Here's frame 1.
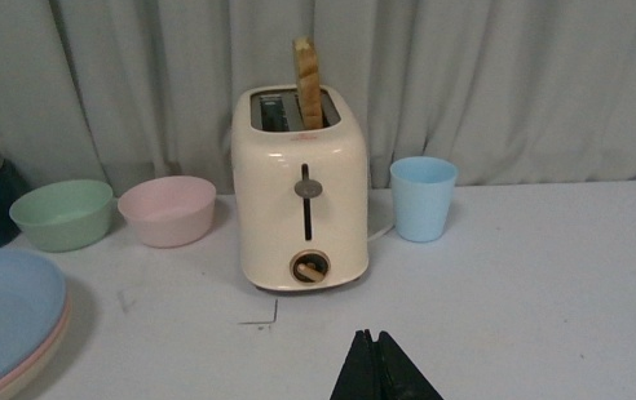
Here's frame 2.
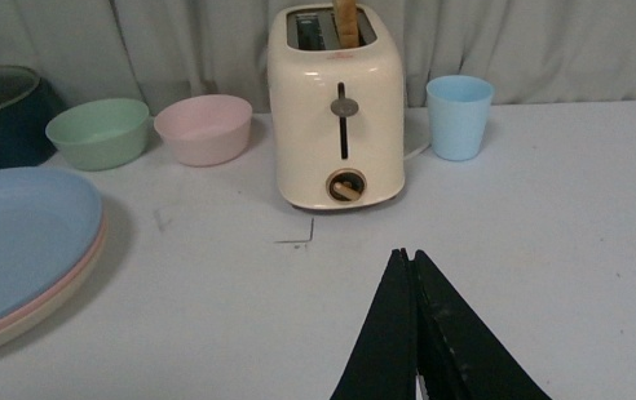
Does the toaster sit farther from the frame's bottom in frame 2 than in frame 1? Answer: yes
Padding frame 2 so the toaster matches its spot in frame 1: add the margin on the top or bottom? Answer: top
